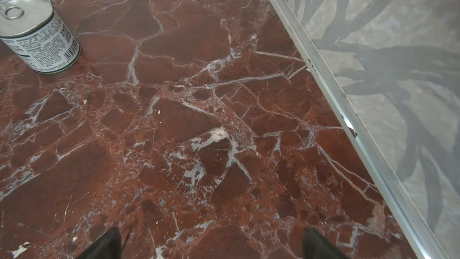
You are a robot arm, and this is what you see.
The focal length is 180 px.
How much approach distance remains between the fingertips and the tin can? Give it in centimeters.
17.7 cm
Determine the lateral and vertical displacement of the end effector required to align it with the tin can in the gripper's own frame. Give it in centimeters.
left 21.4 cm and up 9.0 cm
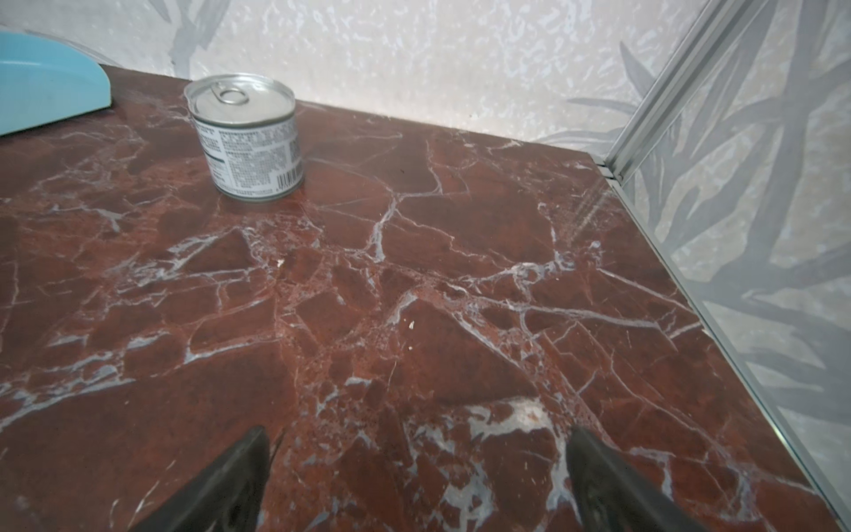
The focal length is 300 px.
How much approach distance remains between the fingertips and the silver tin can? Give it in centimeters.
16.4 cm
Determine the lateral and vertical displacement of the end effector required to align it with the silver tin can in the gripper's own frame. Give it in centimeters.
left 12.2 cm and up 6.6 cm
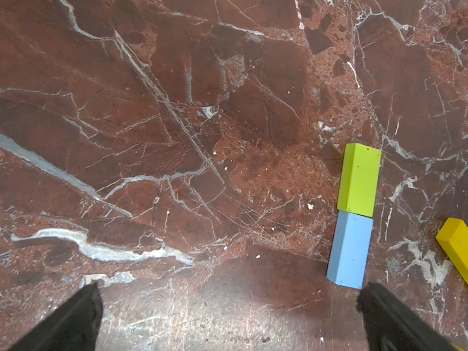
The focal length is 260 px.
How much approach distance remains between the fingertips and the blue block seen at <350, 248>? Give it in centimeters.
10.9 cm
